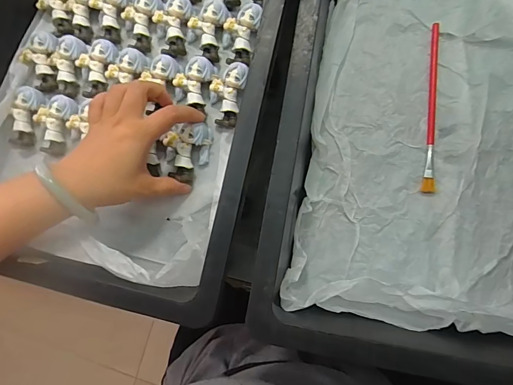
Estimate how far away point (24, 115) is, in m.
0.361
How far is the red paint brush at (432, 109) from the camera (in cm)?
33.1
